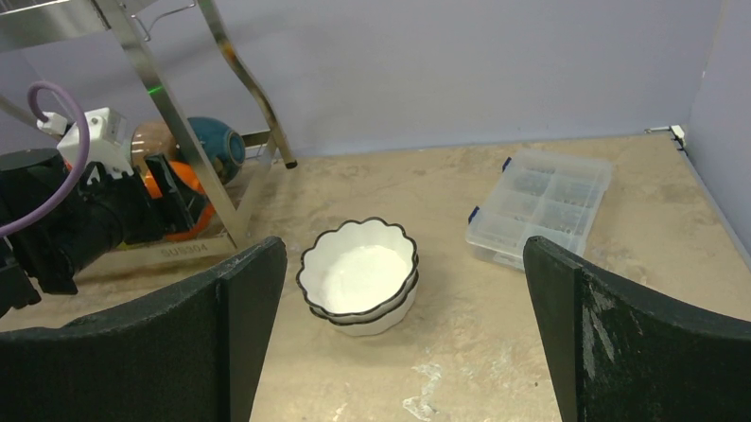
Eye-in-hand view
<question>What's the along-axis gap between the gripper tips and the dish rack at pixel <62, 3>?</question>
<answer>Estimated 11.1 in.</answer>
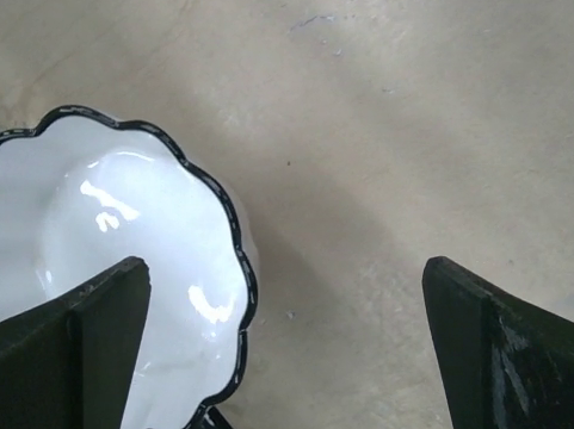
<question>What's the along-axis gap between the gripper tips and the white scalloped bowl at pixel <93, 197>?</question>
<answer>Estimated 2.7 in.</answer>
